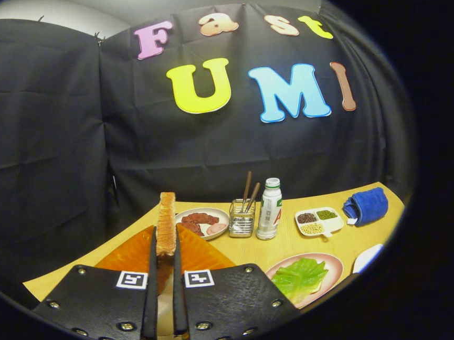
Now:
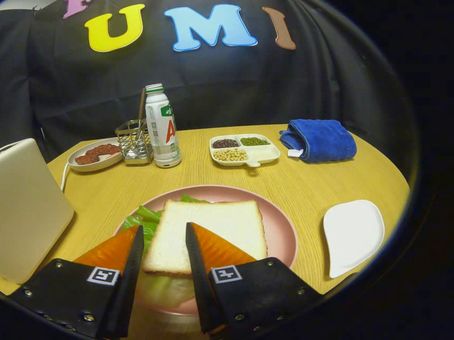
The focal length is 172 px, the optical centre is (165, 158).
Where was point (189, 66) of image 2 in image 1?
[275, 139]
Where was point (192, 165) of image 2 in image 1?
[285, 237]
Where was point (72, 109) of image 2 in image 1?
[155, 166]
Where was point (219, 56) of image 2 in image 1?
[300, 129]
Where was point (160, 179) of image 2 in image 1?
[265, 249]
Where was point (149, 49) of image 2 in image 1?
[237, 116]
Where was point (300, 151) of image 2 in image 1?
[355, 220]
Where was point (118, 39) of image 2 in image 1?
[207, 101]
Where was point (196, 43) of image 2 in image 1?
[281, 114]
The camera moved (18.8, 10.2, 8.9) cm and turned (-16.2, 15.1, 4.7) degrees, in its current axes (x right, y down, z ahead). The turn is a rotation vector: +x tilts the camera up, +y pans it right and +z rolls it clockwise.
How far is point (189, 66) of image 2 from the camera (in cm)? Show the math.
Same point in image 1: (275, 139)
Lens distortion: too large to triangulate
Estimated depth: about 61.8 cm
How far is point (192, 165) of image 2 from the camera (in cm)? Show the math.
Same point in image 1: (285, 237)
Lens distortion: too large to triangulate
Estimated depth: about 38.6 cm
